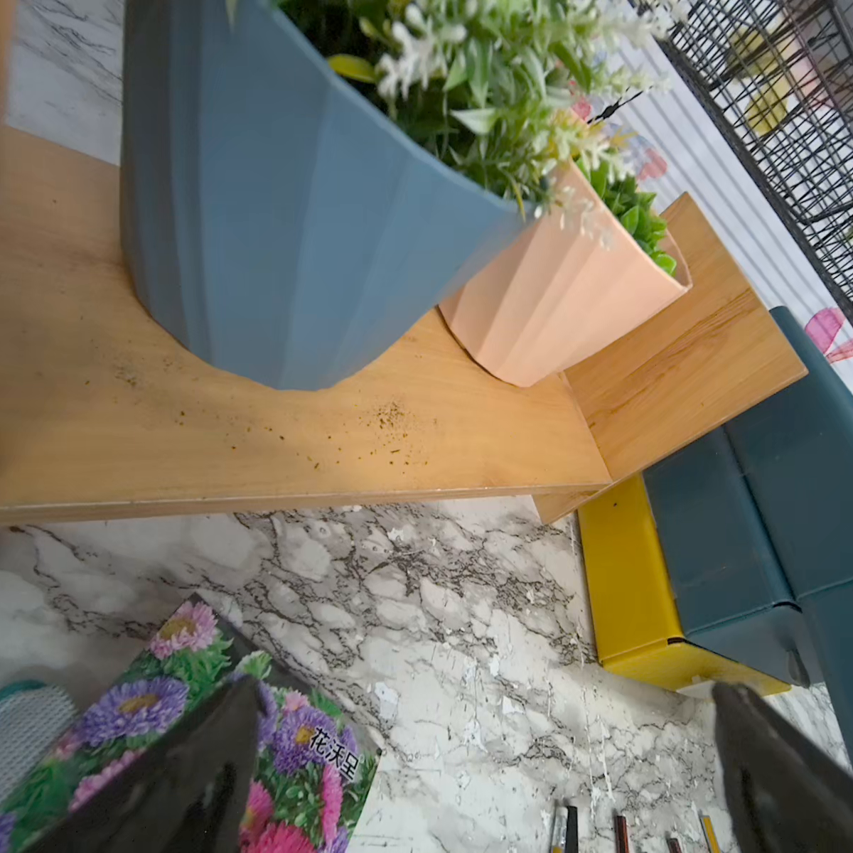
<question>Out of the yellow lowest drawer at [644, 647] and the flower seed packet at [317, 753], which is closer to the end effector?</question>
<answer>the flower seed packet</answer>
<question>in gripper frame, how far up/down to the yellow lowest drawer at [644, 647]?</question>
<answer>down 0.196 m</answer>
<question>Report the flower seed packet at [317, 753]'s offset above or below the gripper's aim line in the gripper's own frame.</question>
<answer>down 0.116 m</answer>
